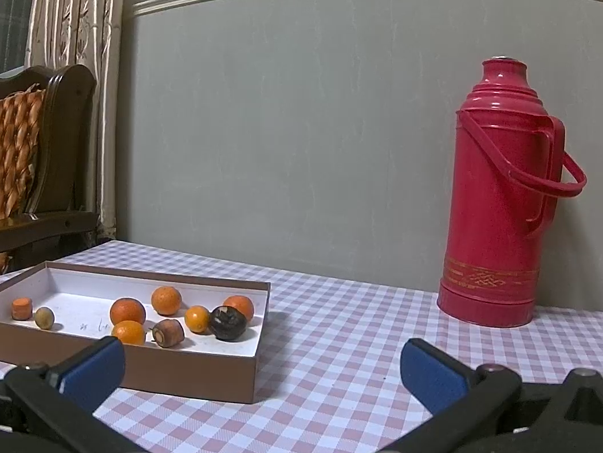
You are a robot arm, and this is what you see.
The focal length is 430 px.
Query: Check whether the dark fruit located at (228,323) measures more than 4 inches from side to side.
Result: no
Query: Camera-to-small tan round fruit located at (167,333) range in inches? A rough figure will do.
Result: 17 inches
